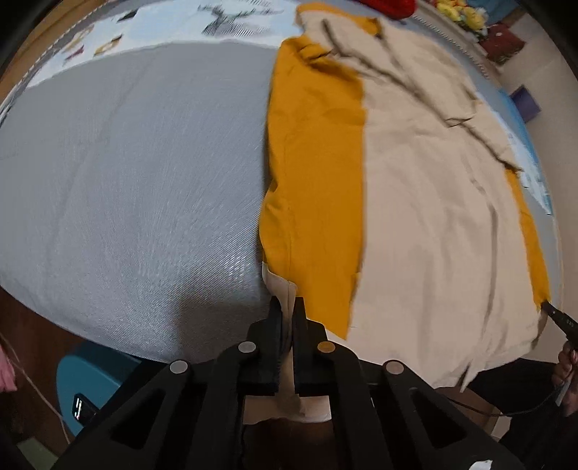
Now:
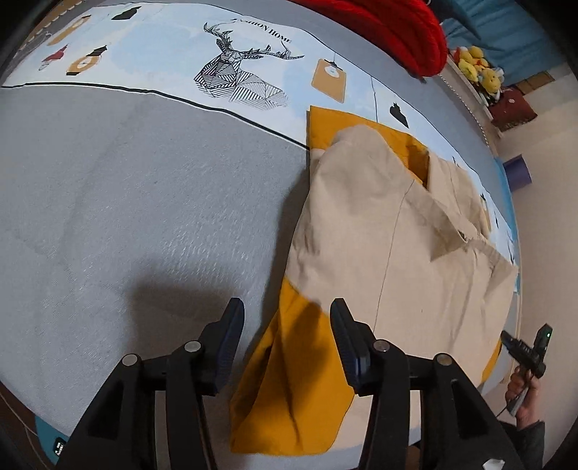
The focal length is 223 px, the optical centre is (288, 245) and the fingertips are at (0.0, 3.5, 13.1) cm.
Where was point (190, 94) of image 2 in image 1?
[200, 39]
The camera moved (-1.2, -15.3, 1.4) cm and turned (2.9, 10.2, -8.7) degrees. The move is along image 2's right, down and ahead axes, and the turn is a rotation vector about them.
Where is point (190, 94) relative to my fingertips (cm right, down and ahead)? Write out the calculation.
Match in image 1: (200, 39)
Lens distortion: too large to triangulate
Depth ~ 18.4 cm
Right of the camera ~ -10.6 cm
Down from the camera ~ -16.4 cm
Offset = (right, down, depth) - fingertips = (-10.6, -16.4, 18.4) - (0.0, 3.5, 13.1) = (-10.6, -19.9, 5.3) cm
Between the fingers? no
